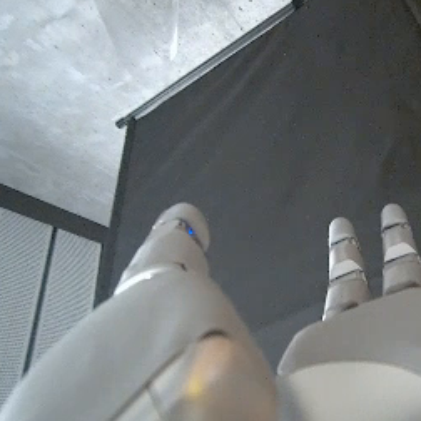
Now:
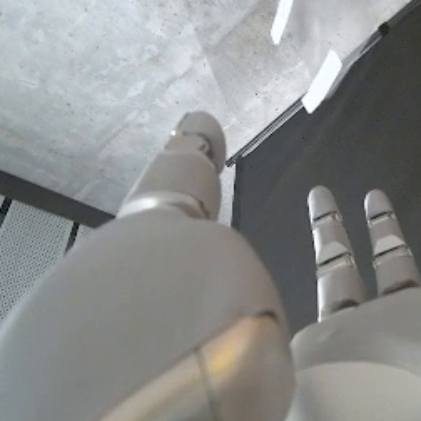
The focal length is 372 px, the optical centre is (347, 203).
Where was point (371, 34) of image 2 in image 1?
[284, 5]
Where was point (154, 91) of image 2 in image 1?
[25, 29]
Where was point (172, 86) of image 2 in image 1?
[50, 26]
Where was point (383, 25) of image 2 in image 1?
out of view
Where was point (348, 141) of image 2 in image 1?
[250, 113]
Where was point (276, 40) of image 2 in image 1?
out of view
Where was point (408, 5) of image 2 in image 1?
out of view
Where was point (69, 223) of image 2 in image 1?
out of view
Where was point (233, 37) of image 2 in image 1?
out of view
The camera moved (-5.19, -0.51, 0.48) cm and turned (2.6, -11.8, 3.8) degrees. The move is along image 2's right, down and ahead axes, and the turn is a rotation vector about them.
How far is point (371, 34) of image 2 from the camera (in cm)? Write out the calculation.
In image 1: (284, 5)
Lens distortion: small, but non-square pixels can throw off triangulation
Estimated depth ~ 99.7 cm
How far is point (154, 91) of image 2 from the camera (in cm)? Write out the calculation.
In image 1: (25, 29)
Lens distortion: small, but non-square pixels can throw off triangulation
Estimated depth ~ 104.0 cm
